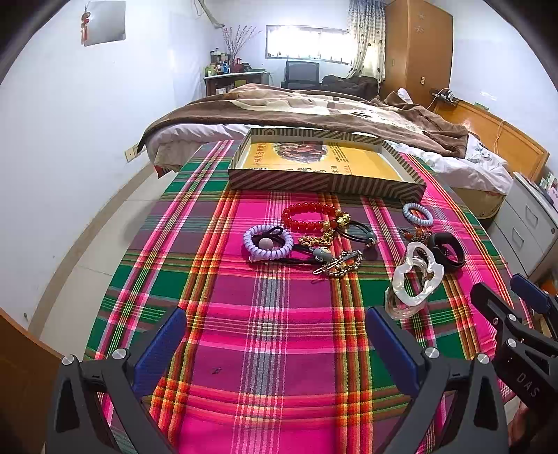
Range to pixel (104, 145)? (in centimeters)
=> 92.9cm or so.
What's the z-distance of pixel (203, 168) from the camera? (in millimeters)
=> Estimated at 376mm.
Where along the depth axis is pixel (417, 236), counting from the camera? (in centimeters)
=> Maybe 25.0cm.
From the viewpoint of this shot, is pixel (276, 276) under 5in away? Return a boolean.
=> False
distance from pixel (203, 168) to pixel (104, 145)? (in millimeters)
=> Just about 1216mm.
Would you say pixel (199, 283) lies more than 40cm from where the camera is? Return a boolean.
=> False
